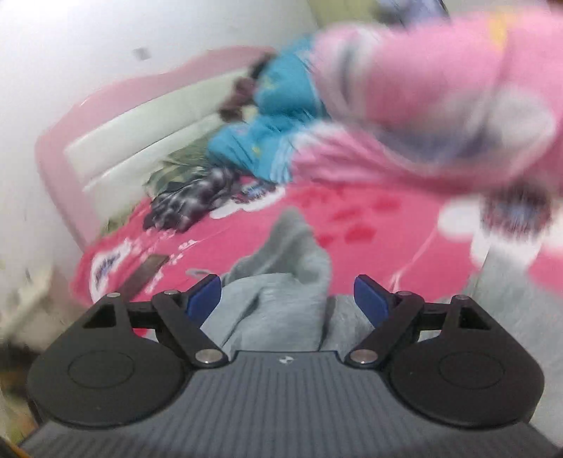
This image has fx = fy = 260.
<question>Estimate depth: the spot at pixel x=181, y=20. Measure in inches.</question>
<answer>43 inches</answer>
<question>is the spot at pixel x=421, y=248 more distant from the lens than the spot at pixel x=266, y=441</question>
<answer>Yes</answer>
<question>Tell me if the spot at pixel x=328, y=154 is nearer to the camera than 30 inches.</question>
<answer>Yes</answer>
